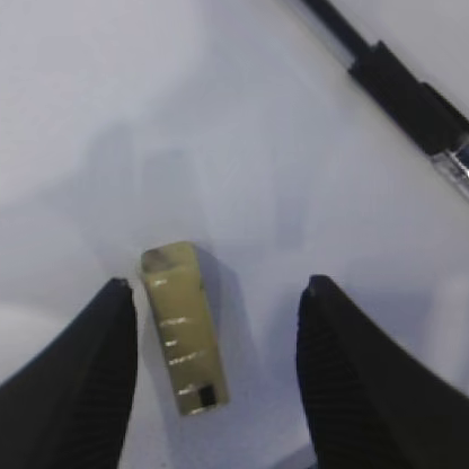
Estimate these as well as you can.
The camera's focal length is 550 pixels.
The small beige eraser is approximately 0.012m in width.
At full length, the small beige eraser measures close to 0.036m.
